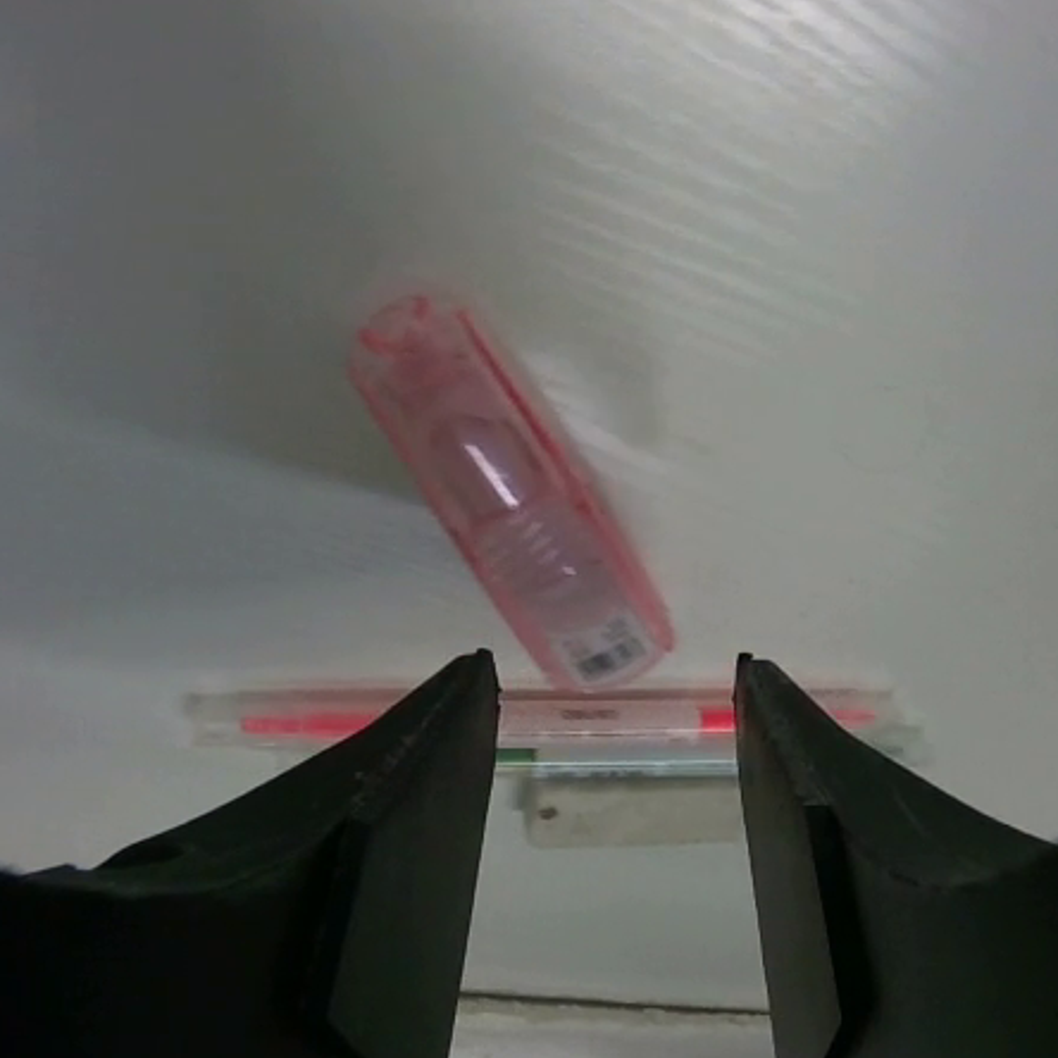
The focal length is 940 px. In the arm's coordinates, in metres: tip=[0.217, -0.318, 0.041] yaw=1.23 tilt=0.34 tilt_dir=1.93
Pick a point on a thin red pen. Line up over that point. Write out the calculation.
Thin red pen: pixel (554, 708)
Going straight down, the gripper lands at: (579, 578)
Error right in the image ≈ -0.006 m
Error up in the image ≈ -0.042 m
Image right, in the arm's axes = (cos(yaw), sin(yaw)) = (cos(1.23), sin(1.23)) = (0.334, 0.942)
Image up, in the arm's axes = (-sin(yaw), cos(yaw)) = (-0.942, 0.334)
Move = error right × image right + error up × image up = -0.006 × (0.334, 0.942) + (-0.042) × (-0.942, 0.334) = (0.038, -0.020) m
New position = tip + move = (0.217, -0.318) + (0.038, -0.020) = (0.255, -0.338) m
Length of the move = √(0.038² + (-0.020)²) = 0.043 m
Lined up before moving (within 0.02 m)? 0.043 ≥ 0.02, so no
